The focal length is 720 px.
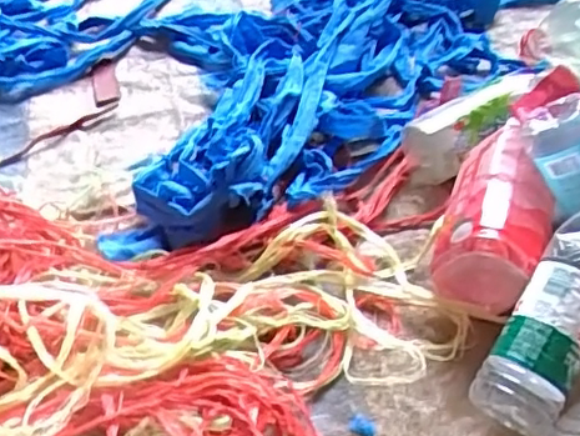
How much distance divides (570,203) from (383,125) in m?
0.252

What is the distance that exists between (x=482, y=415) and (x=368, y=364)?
0.107 metres

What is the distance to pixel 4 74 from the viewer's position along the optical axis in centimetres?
96.7

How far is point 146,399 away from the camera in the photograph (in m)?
0.559

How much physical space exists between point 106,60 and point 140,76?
0.249ft

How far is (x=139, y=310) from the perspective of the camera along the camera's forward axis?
652 mm

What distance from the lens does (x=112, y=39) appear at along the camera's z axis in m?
1.019

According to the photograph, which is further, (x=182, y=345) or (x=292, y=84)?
(x=292, y=84)

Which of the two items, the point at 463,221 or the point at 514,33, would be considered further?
the point at 514,33

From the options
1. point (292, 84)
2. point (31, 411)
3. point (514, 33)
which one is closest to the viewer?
point (31, 411)

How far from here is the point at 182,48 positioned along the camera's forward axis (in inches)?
39.82

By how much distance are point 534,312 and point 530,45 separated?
0.515 meters

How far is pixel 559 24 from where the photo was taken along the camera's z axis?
0.973 m

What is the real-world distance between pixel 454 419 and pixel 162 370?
0.819ft

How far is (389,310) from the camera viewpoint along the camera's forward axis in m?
0.685

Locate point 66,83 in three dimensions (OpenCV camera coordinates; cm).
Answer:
(-30.0, -18.1, 95.2)

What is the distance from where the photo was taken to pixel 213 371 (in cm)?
59.3

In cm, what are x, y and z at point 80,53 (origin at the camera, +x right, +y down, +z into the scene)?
(-30.1, -23.7, 101.8)

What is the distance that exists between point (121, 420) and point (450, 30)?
711 millimetres

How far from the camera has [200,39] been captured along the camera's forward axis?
1.013m

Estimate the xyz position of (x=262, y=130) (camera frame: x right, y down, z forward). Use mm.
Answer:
(-32, -100, 822)

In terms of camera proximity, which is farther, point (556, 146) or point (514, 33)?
point (514, 33)

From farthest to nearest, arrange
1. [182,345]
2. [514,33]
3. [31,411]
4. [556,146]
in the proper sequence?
[514,33]
[556,146]
[182,345]
[31,411]
